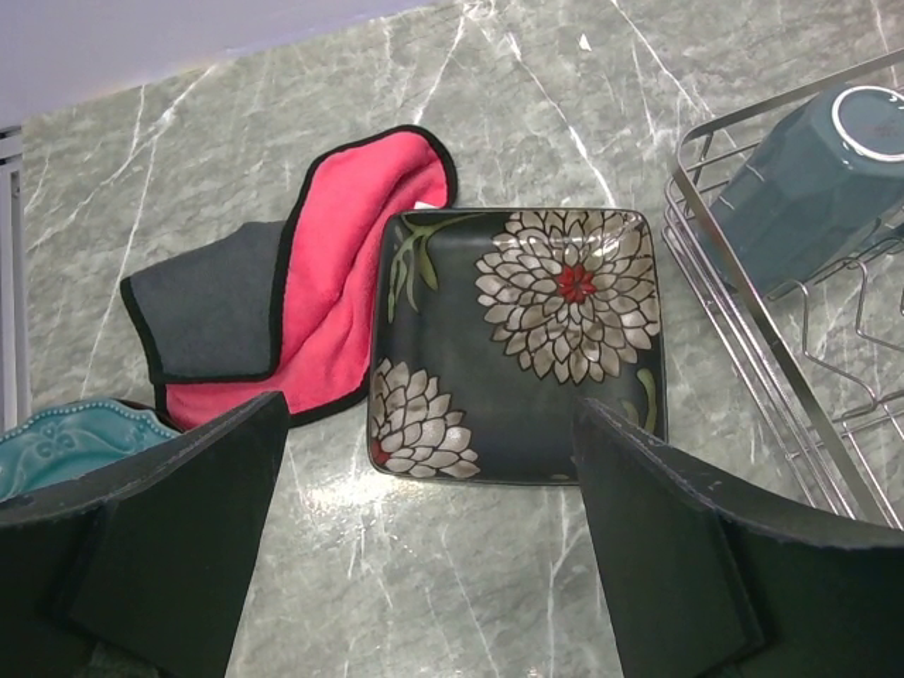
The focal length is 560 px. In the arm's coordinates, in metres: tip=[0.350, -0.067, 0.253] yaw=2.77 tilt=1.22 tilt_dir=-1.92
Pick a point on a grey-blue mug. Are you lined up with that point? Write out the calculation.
Grey-blue mug: at (814, 194)
Where the gripper would land if lowered vertically: (465, 481)
Offset right in the picture ≈ 0.184 m
Offset up in the picture ≈ 0.135 m
Picture right, in the arm's axes = (cos(yaw), sin(yaw)) = (cos(2.77), sin(2.77)) = (-0.932, 0.363)
Picture up, in the arm's axes = (-sin(yaw), cos(yaw)) = (-0.363, -0.932)
Move = offset right · picture right + offset up · picture up = 0.184 · (-0.932, 0.363) + 0.135 · (-0.363, -0.932) = (-0.220, -0.059) m
Goal = tip + move = (0.350, -0.067) + (-0.220, -0.059) = (0.130, -0.126) m
Distance to move = √((-0.220)² + (-0.059)²) = 0.228 m
Lined up (within 0.02 m)? 0.228 ≥ 0.02, so no
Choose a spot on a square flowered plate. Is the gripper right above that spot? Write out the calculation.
Square flowered plate: at (513, 311)
Where the gripper would land if lowered vertically: (465, 481)
Offset right in the picture ≈ 0.033 m
Offset up in the picture ≈ 0.120 m
Picture right, in the arm's axes = (cos(yaw), sin(yaw)) = (cos(2.77), sin(2.77)) = (-0.932, 0.363)
Picture up, in the arm's axes = (-sin(yaw), cos(yaw)) = (-0.363, -0.932)
Move = offset right · picture right + offset up · picture up = 0.033 · (-0.932, 0.363) + 0.120 · (-0.363, -0.932) = (-0.074, -0.100) m
Goal = tip + move = (0.350, -0.067) + (-0.074, -0.100) = (0.276, -0.167) m
Distance to move = √((-0.074)² + (-0.100)²) = 0.124 m
Lined up (within 0.02 m)? 0.124 ≥ 0.02, so no
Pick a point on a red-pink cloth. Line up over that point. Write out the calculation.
Red-pink cloth: at (369, 180)
Where the gripper would land if lowered vertically: (465, 481)
Offset right in the picture ≈ -0.073 m
Offset up in the picture ≈ 0.217 m
Picture right, in the arm's axes = (cos(yaw), sin(yaw)) = (cos(2.77), sin(2.77)) = (-0.932, 0.363)
Picture up, in the arm's axes = (-sin(yaw), cos(yaw)) = (-0.363, -0.932)
Move = offset right · picture right + offset up · picture up = -0.073 · (-0.932, 0.363) + 0.217 · (-0.363, -0.932) = (-0.011, -0.229) m
Goal = tip + move = (0.350, -0.067) + (-0.011, -0.229) = (0.339, -0.296) m
Distance to move = √((-0.011)² + (-0.229)²) = 0.229 m
Lined up to begin with (within 0.02 m)? 0.229 ≥ 0.02, so no
